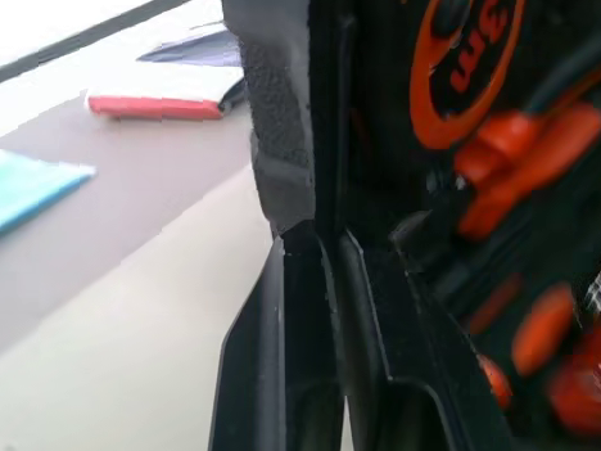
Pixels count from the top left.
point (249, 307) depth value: 71 mm
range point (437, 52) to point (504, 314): 80 mm
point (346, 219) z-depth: 91 mm
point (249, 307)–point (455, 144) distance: 79 mm
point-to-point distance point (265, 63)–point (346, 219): 31 mm
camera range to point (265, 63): 90 mm
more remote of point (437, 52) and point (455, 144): point (455, 144)
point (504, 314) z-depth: 144 mm
